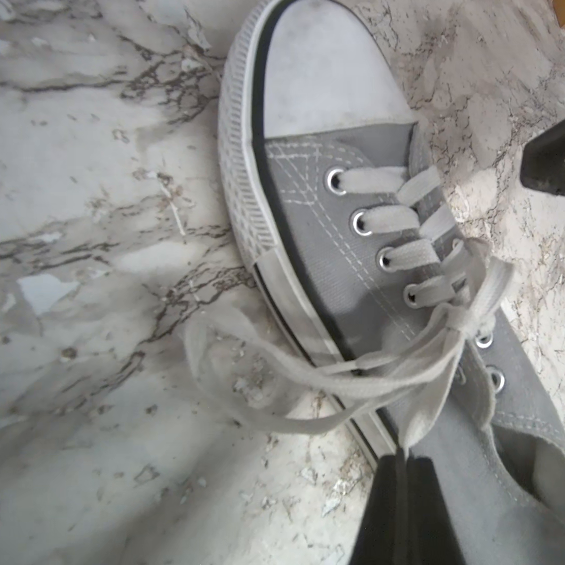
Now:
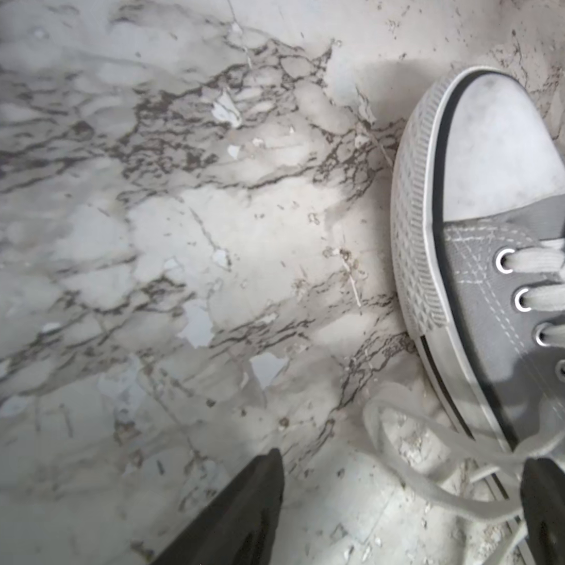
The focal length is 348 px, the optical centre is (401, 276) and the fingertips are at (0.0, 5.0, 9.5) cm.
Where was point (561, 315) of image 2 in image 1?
[400, 237]
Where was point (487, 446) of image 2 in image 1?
[327, 368]
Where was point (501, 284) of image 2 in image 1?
[336, 206]
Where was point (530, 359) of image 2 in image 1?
[377, 287]
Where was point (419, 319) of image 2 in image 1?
[248, 245]
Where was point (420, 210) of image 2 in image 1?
[239, 125]
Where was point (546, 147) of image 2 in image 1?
[383, 76]
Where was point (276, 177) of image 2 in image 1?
[66, 84]
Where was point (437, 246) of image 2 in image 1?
[259, 163]
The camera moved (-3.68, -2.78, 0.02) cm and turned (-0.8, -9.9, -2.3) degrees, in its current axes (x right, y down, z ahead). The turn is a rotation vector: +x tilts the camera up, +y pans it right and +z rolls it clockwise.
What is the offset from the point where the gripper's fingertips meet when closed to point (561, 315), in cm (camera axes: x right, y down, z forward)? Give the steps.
In image 1: (400, 237)
Lens distortion: small
With the camera's turn undone = (400, 237) rotated by (0.8, 9.9, 2.3) degrees = (462, 233)
Parallax in x = 462 - 561 = -99 px
Pixels from centre = 462 - 401 = 61 px
Depth = (focal length × move right - pixels from centre × move ahead) / parallax = (348 × (-3.68) - 61 × 0.02) / (-99) = (-1280.64 - 1.22) / (-99) = -1281.86 / (-99) = 12.9 cm
Right of the camera = (x - centre x) × depth / focal length = (561 - 401) × 12.9 / 348 = 5.9 cm
Down from the camera = (y - centre y) × depth / focal length = (315 - 276) × 12.9 / 348 = 1.4 cm
From the fingertips = (right, down, depth) - fingertips = (5.9, 1.4, 12.9) - (0.0, 5.0, 9.5) = (5.9, -3.6, 3.4) cm
Would the fingertips close on that exact spot? no
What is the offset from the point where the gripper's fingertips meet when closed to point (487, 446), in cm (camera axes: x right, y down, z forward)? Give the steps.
In image 1: (327, 368)
Lens distortion: small
With the camera's turn undone = (327, 368) rotated by (0.8, 9.9, 2.3) degrees = (385, 359)
Parallax in x = 385 - 487 = -102 px
Pixels from centre = 385 - 401 = -16 px
Depth = (focal length × move right - pixels from centre × move ahead) / parallax = (348 × (-3.68) - (-16) × 0.02) / (-102) = (-1280.64 - (-0.32)) / (-102) = -1280.32 / (-102) = 12.6 cm
Right of the camera ≈ 3.1 cm
Down from the camera ≈ 5.7 cm
From the fingertips = (right, down, depth) - fingertips = (3.1, 5.7, 12.6) - (0.0, 5.0, 9.5) = (3.1, 0.7, 3.1) cm
Would the fingertips close on that exact spot? no
